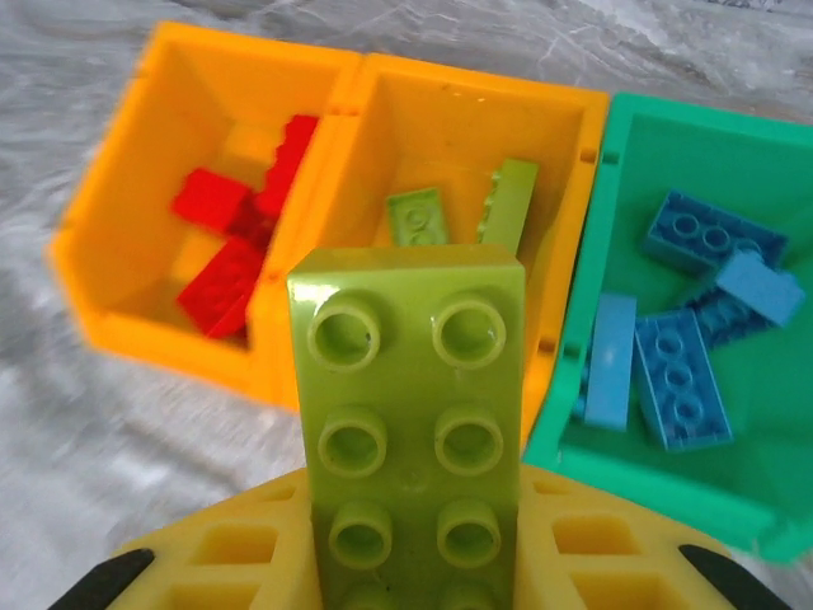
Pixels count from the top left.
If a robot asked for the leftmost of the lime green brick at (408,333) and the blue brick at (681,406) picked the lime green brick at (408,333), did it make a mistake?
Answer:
no
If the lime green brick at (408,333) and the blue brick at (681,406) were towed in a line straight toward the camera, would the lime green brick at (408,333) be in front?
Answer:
yes
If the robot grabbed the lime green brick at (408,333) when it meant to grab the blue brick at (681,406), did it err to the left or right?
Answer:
left
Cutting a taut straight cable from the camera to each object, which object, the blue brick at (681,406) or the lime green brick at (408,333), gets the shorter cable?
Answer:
the lime green brick
